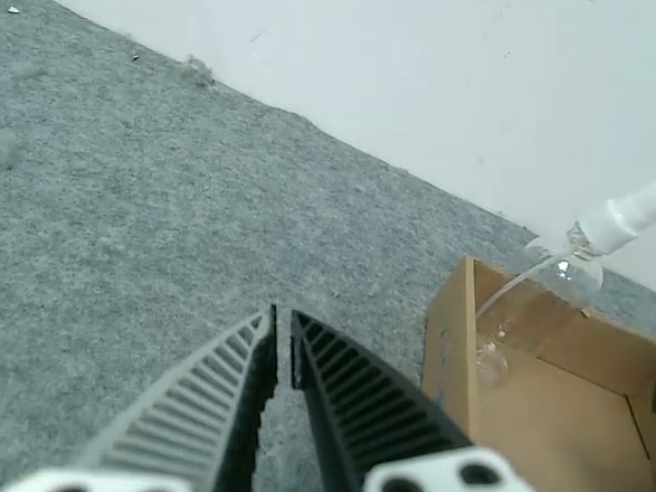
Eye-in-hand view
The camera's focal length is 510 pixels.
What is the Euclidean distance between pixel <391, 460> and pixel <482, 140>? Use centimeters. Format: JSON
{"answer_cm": 47.4}
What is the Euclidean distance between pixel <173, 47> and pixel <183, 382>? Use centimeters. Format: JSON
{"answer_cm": 48.4}
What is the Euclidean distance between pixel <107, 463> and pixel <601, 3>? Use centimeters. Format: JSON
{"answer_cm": 48.0}
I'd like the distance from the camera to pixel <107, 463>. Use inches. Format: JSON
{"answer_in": 3.2}
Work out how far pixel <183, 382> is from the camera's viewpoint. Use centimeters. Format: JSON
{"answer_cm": 10.1}
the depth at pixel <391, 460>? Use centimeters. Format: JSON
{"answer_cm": 8.4}
